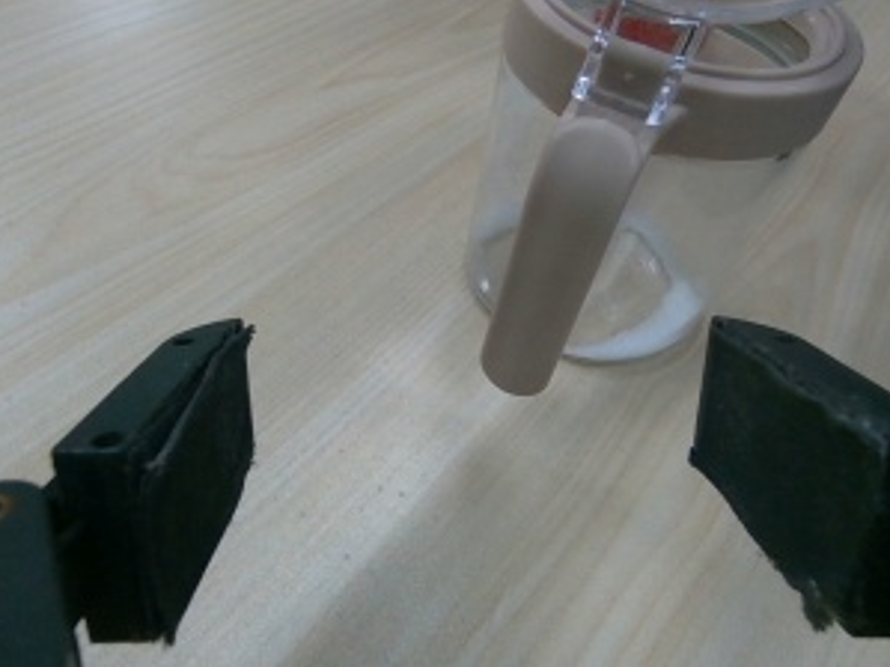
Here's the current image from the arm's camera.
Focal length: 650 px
i need the depth for the beige handle @ (593, 153)
[inches]
=> 4.6 inches
the beige handle @ (593, 153) how wide
[inches]
=> 0.6 inches
